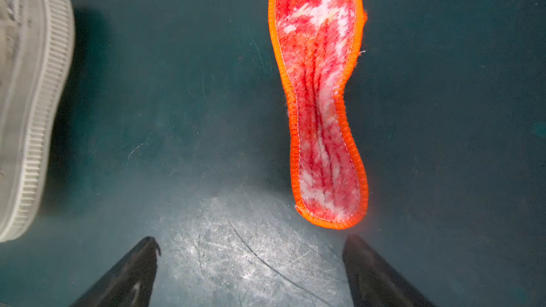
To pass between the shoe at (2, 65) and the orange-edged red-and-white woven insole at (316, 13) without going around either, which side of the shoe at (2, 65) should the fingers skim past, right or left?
right
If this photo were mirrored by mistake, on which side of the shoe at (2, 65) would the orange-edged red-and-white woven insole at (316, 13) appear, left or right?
left
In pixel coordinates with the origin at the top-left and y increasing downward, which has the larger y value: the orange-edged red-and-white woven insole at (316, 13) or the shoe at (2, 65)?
the shoe
